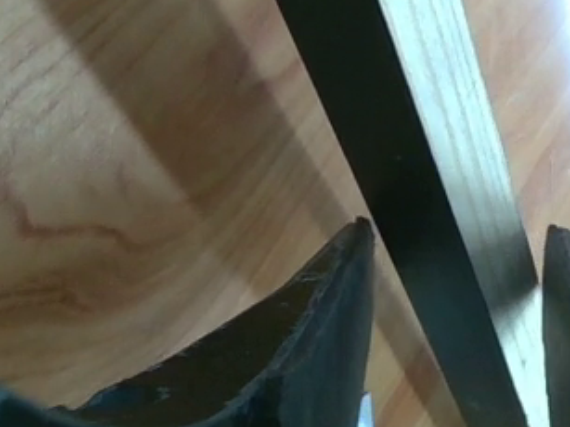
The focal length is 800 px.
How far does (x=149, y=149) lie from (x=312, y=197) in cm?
3.8

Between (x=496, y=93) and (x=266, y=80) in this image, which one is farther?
(x=496, y=93)

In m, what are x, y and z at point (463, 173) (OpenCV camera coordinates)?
(0.026, -0.006, 0.116)

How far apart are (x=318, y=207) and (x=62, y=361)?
0.183 feet

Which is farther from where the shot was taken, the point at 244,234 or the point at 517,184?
the point at 517,184

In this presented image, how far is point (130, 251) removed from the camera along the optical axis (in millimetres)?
142

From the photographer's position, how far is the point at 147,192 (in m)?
0.142

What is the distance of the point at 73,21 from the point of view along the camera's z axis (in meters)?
0.128

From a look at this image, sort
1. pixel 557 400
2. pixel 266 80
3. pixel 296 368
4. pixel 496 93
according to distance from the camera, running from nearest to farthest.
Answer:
pixel 296 368, pixel 557 400, pixel 266 80, pixel 496 93

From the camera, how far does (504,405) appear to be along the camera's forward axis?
15.4 cm

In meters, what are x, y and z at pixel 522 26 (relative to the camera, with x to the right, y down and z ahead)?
(0.063, -0.050, 0.204)

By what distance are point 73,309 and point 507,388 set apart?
0.076m

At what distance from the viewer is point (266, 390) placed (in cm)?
7.9

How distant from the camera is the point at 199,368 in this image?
8.8 cm

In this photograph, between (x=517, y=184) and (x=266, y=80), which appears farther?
(x=517, y=184)

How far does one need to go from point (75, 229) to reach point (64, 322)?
1.5 centimetres

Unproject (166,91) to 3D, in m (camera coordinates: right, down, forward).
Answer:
(-0.019, -0.021, 0.140)

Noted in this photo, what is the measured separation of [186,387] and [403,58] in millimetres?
48

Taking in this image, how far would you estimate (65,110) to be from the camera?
0.427 feet

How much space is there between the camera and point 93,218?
0.448ft

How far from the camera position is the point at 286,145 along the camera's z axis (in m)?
0.159

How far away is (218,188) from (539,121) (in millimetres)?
107

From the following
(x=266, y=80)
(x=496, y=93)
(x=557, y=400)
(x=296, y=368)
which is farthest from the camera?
(x=496, y=93)
